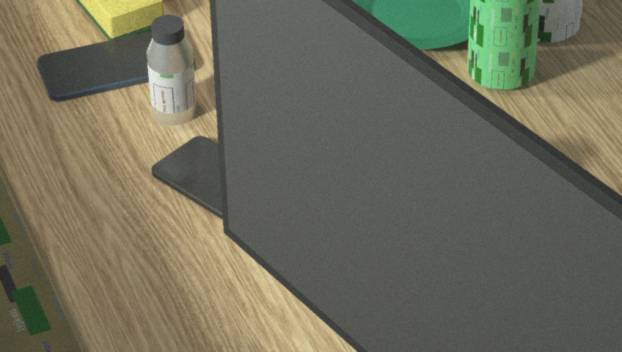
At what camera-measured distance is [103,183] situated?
6.008ft

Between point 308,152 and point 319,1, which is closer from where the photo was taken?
point 319,1

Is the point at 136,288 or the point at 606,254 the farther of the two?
the point at 136,288

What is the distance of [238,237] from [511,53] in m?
0.397

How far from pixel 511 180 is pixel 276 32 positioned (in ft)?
0.813

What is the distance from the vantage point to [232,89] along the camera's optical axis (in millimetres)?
1524

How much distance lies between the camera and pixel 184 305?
1709 millimetres

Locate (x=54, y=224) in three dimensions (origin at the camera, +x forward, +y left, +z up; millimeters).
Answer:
(1791, 230, -43)

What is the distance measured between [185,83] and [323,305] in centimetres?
38.6

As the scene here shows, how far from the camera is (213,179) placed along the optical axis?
71.69 inches

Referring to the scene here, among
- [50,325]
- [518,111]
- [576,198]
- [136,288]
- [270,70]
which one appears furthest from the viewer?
[50,325]

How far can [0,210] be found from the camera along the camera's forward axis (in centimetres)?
301.4

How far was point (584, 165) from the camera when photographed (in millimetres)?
1840

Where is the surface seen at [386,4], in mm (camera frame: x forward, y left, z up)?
(2027, -76, 174)

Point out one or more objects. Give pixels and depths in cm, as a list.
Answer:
- phone (96, 67): 194.9 cm

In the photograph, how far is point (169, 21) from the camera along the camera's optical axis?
6.053 feet

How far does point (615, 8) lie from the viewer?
79.64 inches

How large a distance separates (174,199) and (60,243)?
4.45 inches
